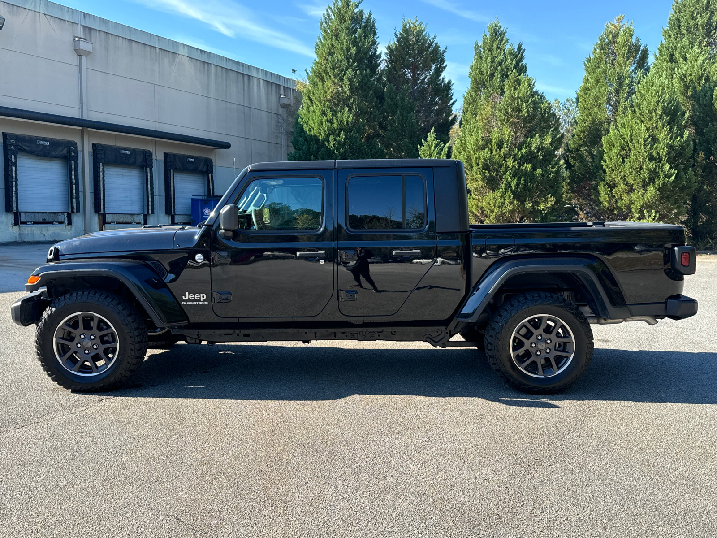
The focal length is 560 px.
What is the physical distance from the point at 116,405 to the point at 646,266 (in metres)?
4.59

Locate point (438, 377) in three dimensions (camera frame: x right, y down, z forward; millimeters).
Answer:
(756, 1029, 5359)

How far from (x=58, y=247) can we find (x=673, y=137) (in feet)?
60.0

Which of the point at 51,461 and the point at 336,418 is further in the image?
the point at 336,418

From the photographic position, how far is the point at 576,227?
494cm

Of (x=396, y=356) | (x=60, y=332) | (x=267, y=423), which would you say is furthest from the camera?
(x=396, y=356)

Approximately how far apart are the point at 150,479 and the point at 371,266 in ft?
7.94

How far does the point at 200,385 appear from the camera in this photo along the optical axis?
16.8ft

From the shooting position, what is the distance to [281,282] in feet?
16.0

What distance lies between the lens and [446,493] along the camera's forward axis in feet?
10.1

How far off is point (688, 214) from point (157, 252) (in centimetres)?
2019

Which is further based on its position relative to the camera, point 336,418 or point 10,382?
point 10,382

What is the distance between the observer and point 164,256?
4.90 meters

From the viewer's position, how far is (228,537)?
2.66 meters

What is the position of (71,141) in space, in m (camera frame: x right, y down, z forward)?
(-12.00, -5.36, 23.59)

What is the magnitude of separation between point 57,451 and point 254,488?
1453mm

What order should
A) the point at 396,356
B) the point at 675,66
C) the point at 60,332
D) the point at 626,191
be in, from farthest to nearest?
the point at 675,66 > the point at 626,191 > the point at 396,356 > the point at 60,332

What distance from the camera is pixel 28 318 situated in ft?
16.2

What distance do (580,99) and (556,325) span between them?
18.5 meters

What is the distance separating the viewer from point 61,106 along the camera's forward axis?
23.3 m

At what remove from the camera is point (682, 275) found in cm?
491

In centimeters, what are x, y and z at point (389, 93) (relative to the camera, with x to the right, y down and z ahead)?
(141, -797, 2555)

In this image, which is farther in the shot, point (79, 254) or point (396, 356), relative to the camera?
point (396, 356)
